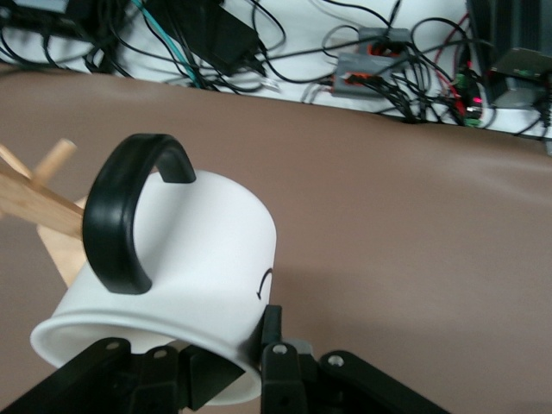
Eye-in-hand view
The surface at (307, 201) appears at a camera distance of 0.52 metres.
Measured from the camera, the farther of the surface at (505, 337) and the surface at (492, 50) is the surface at (492, 50).
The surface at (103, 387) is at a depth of 0.10 metres.
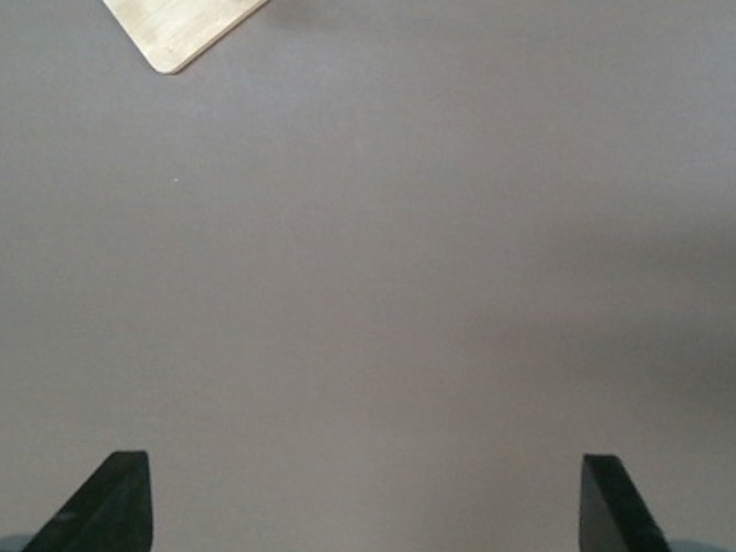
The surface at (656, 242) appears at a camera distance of 0.61 metres.
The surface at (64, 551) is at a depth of 0.12 metres.
